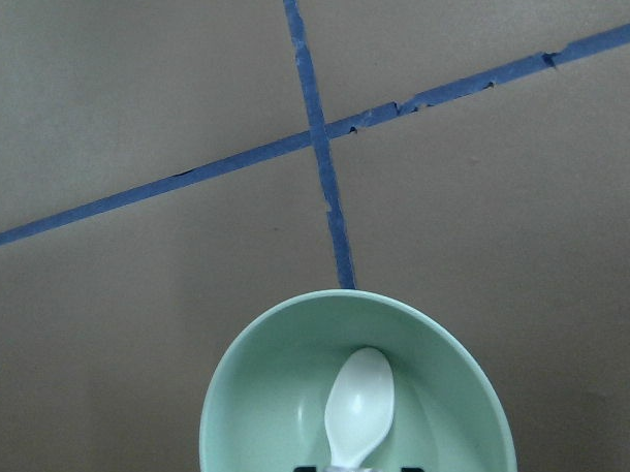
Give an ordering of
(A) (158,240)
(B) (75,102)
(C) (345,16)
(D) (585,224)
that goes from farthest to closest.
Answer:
(B) (75,102)
(A) (158,240)
(C) (345,16)
(D) (585,224)

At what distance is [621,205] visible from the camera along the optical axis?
226 millimetres

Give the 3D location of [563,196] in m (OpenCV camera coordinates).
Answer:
(0.123, -0.019, 0.236)

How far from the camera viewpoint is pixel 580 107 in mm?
239

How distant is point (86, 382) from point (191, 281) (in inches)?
4.15

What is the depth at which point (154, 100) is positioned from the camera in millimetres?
339

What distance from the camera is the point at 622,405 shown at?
215 mm

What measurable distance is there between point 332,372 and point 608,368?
13.1 centimetres

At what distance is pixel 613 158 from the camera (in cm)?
23.0

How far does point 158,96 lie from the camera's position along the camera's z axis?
0.338 m

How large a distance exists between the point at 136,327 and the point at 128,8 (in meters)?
0.237

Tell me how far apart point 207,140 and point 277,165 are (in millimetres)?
57

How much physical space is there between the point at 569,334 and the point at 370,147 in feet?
0.463

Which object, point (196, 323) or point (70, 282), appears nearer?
point (196, 323)

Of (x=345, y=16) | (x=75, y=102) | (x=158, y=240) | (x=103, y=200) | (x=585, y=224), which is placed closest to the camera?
(x=585, y=224)

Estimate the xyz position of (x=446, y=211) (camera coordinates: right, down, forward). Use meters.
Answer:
(0.070, -0.013, 0.254)

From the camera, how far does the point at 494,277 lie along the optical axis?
9.51 inches

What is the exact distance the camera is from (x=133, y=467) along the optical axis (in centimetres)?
30.0

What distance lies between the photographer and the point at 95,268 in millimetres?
336

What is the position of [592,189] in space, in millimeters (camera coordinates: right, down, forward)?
(135, -23, 232)

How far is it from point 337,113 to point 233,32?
101 mm

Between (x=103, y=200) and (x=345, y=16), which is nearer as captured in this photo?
(x=345, y=16)

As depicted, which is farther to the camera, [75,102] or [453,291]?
[75,102]
